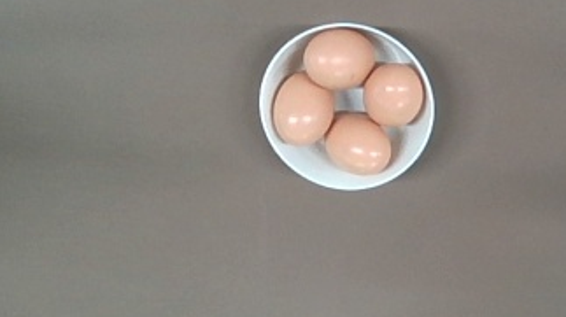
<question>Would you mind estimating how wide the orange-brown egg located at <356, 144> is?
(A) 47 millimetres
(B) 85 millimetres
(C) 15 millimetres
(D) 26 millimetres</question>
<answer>(A)</answer>
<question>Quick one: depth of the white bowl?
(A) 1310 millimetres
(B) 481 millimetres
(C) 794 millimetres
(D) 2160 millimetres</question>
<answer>(B)</answer>
